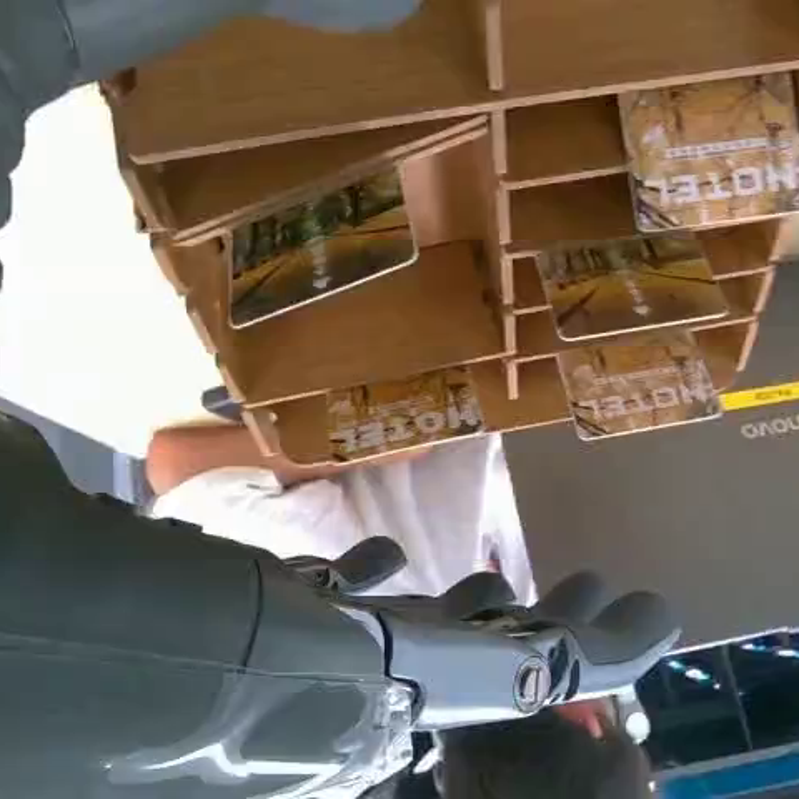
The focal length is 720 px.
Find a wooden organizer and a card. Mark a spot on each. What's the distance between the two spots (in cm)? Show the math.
Wooden organizer: pixel (463, 95), depth ≈ 19.4 cm
Card: pixel (332, 242), depth ≈ 20.0 cm
Difference in the image plane ≈ 5.3 cm
Depth difference = 20.0 − 19.4 = 0.6 cm
Total distance = √(difference in the image plane² + depth difference²) = √(5.3² + 0.6²) = 5.3 cm
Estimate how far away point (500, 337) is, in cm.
27.1
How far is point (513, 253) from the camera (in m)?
0.233
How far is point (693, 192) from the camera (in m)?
0.217
